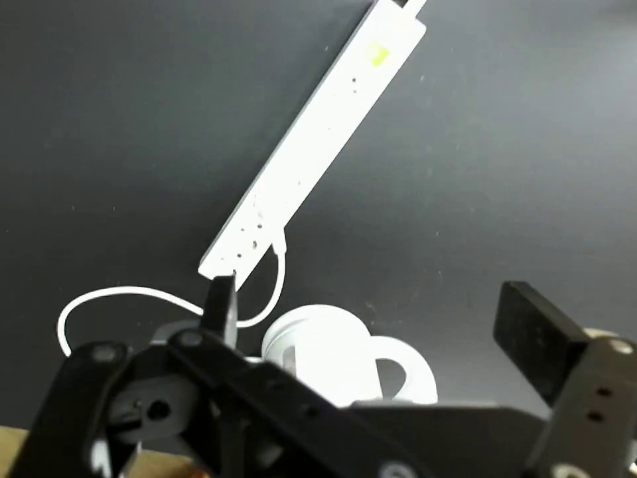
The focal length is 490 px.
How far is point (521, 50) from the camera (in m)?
0.465
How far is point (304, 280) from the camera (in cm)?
56.8
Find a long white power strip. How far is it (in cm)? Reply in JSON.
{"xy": [383, 42], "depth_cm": 43.9}
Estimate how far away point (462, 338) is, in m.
0.601
